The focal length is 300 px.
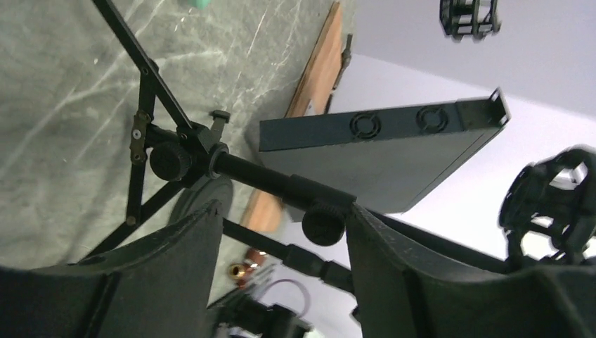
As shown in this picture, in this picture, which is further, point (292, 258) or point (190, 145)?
point (292, 258)

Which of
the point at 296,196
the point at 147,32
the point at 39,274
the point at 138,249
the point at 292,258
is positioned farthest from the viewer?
the point at 292,258

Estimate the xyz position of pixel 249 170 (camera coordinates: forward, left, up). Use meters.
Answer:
(0.178, 0.028, 0.001)

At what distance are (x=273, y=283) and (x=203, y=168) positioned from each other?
811 mm

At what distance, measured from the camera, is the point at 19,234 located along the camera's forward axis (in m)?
0.159

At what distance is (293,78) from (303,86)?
0.135 feet

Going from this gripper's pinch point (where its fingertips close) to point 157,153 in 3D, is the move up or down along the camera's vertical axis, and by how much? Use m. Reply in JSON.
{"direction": "up", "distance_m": 0.027}

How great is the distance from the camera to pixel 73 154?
6.77 inches

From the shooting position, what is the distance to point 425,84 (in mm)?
921

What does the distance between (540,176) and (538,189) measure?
10mm

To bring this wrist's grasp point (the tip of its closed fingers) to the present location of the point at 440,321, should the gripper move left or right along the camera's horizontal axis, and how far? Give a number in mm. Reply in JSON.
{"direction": "right", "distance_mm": 33}

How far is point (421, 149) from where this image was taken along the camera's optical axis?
39.0cm

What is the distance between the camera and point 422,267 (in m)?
0.072

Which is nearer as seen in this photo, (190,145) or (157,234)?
(157,234)

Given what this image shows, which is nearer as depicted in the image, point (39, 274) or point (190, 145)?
point (39, 274)

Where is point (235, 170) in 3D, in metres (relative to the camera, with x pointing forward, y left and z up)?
(0.180, 0.036, 0.000)

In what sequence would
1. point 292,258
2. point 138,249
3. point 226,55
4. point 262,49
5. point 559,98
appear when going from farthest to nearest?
point 559,98 → point 262,49 → point 292,258 → point 226,55 → point 138,249

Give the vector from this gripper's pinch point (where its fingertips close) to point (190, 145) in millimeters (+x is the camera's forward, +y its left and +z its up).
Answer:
(24, 55, 32)

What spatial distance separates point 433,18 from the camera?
705 mm

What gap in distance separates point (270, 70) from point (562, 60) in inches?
28.52

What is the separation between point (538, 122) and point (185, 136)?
102.7 centimetres

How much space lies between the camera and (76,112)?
0.165 meters

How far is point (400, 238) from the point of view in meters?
0.099

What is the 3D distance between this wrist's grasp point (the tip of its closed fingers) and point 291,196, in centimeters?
2.1

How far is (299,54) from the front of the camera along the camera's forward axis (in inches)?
18.80

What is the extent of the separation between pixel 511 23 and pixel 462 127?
1.594 ft

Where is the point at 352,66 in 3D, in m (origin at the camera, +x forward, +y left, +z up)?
(0.965, -0.176, 0.332)
